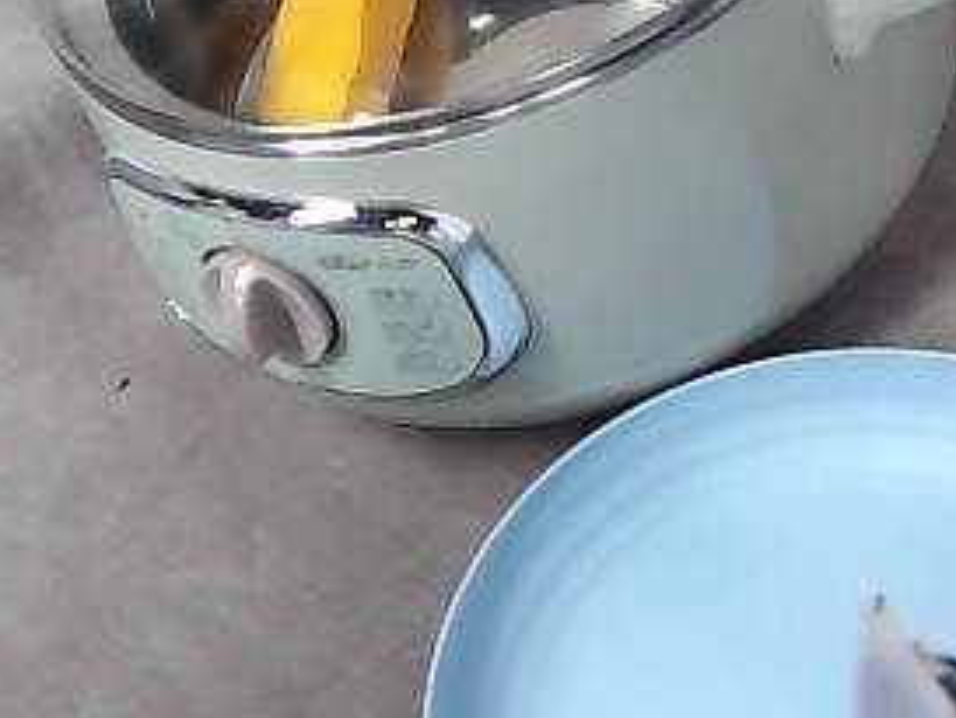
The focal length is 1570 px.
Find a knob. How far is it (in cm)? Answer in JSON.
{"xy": [271, 309], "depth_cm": 40.2}
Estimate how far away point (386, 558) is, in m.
0.45
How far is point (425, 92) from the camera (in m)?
0.51
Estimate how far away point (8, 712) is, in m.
0.46
